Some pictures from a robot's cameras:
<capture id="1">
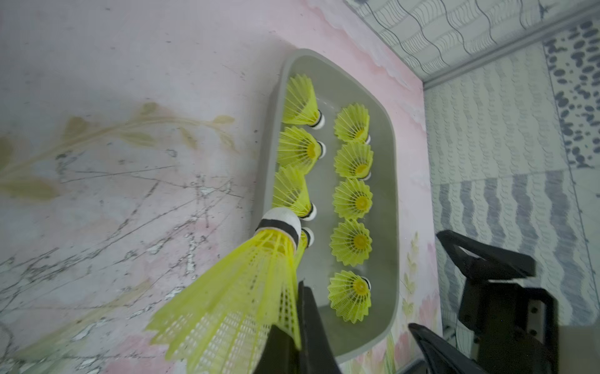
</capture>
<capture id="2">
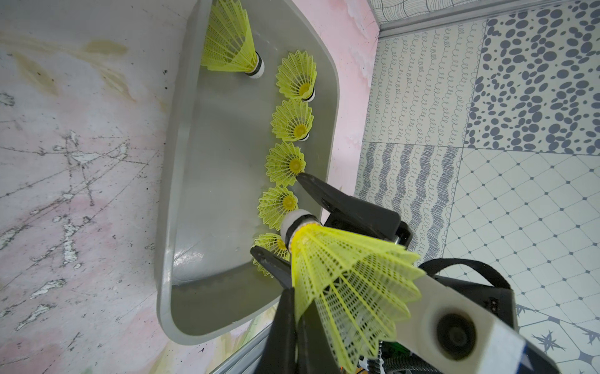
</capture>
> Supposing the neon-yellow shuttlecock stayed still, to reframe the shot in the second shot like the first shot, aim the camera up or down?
up
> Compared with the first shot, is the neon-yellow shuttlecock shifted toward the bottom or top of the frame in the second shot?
top
